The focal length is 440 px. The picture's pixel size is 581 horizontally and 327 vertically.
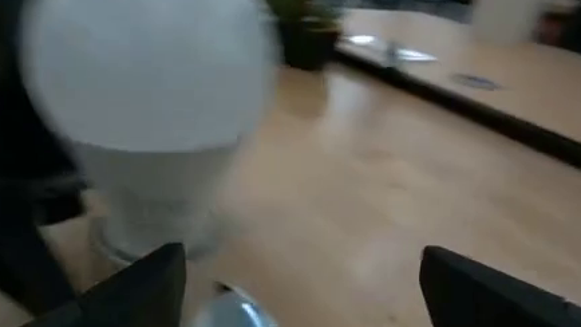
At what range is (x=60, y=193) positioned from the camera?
0.630 feet

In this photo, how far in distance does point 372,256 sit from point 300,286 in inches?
2.21

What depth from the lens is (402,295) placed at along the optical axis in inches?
9.41

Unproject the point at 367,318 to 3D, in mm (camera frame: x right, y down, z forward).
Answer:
(39, 78, 219)

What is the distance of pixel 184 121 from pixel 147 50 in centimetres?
1.7

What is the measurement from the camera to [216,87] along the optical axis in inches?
3.94

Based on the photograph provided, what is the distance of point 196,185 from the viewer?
0.117 metres

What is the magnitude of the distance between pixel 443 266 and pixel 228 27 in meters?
0.072

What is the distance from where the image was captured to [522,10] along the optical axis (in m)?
1.089

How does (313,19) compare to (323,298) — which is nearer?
(323,298)

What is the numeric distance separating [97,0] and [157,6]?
13mm

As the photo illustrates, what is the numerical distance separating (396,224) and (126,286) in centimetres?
25.0

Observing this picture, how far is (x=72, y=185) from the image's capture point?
0.193m

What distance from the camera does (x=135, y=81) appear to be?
0.315 ft

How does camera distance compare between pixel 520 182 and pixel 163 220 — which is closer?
pixel 163 220

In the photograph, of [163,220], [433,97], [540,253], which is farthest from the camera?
[433,97]

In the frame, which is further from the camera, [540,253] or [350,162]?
[350,162]

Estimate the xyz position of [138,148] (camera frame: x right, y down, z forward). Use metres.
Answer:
(-0.035, -0.004, 0.099)

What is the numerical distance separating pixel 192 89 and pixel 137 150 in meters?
0.019

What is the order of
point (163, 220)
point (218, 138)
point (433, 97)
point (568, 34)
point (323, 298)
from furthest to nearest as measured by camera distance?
point (568, 34) > point (433, 97) > point (323, 298) > point (163, 220) > point (218, 138)

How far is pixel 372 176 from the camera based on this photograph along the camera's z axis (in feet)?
1.193

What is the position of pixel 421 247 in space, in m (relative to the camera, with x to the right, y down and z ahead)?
(0.083, 0.054, 0.283)

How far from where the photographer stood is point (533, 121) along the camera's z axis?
1.800ft
